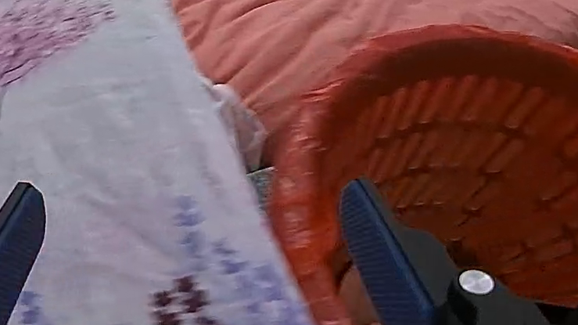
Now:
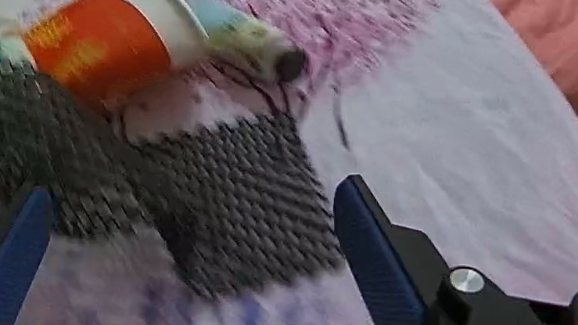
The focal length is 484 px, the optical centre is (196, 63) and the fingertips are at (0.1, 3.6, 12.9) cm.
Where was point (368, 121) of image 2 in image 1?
[17, 105]
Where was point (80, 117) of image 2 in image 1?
out of view
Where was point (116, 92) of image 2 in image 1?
out of view
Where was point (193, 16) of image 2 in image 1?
out of view
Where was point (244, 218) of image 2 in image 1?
out of view
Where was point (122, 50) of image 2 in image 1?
out of view
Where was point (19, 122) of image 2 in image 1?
out of view
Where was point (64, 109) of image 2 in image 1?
out of view
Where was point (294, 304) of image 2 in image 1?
out of view
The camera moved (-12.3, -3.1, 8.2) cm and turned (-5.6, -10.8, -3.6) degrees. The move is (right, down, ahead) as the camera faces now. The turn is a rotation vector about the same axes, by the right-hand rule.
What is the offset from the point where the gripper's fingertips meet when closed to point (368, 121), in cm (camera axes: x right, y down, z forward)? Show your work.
Match in image 1: (17, 105)
Lens distortion: too large to triangulate
Estimated depth: about 19.3 cm
Right of the camera: about 7.2 cm
Down from the camera: about 2.4 cm
From the fingertips = (right, down, depth) - fingertips = (7.2, 2.4, 19.3) - (0.1, 3.6, 12.9) = (7.1, -1.2, 6.4) cm
Between the fingers? no
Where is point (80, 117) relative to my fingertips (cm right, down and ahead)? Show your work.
Match in image 1: out of view, so can't triangulate
Estimated depth: about 15.7 cm
Right of the camera = (x - centre x) * depth / focal length = (80 - 196) * 15.7 / 484 = -3.8 cm
Down from the camera = (y - centre y) * depth / focal length = (117 - 63) * 15.7 / 484 = 1.8 cm
From the fingertips = (right, down, depth) - fingertips = (-3.8, 1.8, 15.7) - (0.1, 3.6, 12.9) = (-3.9, -1.8, 2.8) cm
Between the fingers? no
